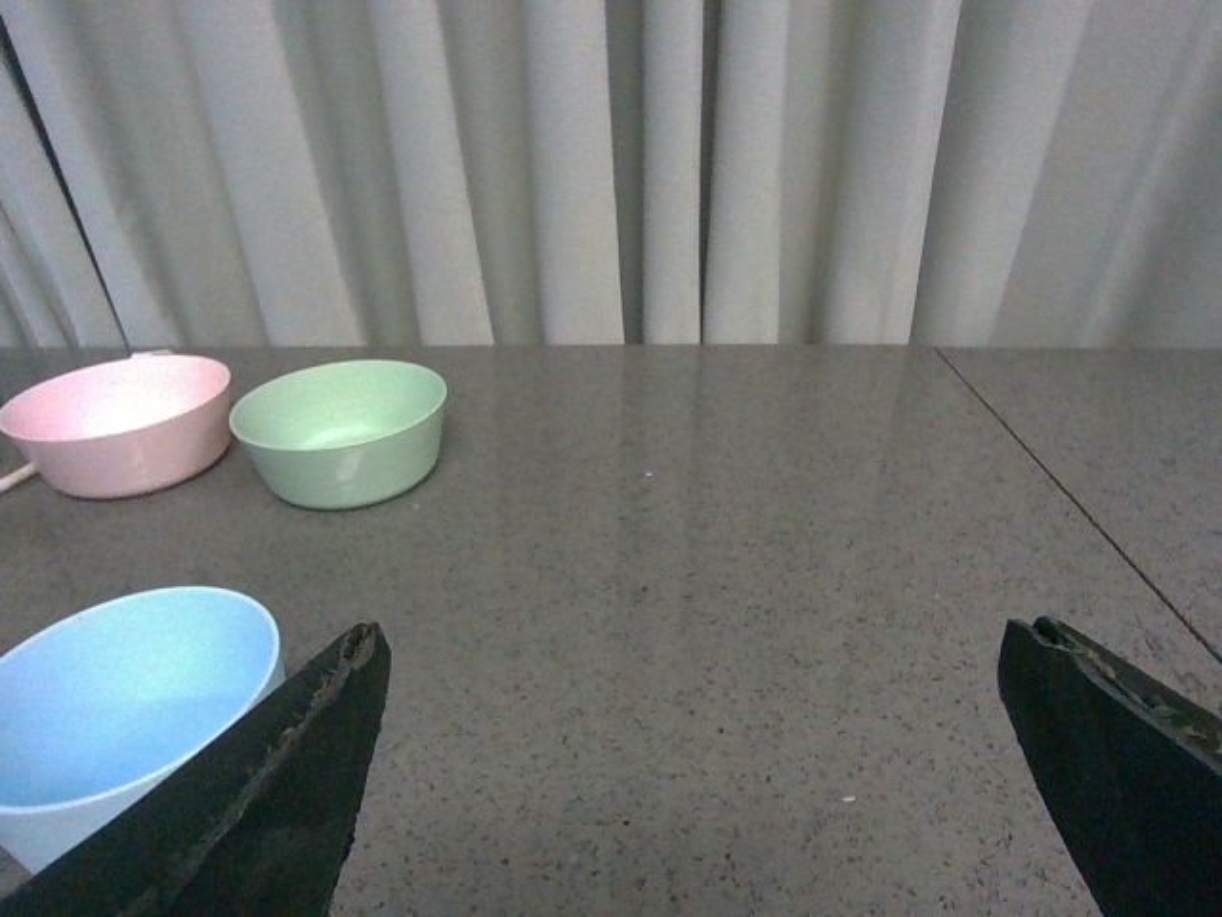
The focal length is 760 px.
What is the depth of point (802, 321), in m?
0.653
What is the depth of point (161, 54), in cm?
54.5
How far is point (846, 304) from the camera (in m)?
0.624
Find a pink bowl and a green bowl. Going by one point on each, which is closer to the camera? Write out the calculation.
Pink bowl: pixel (65, 419), depth ≈ 45.8 cm
Green bowl: pixel (337, 453), depth ≈ 38.1 cm
Comparison: 38.1 < 45.8
Answer: green bowl
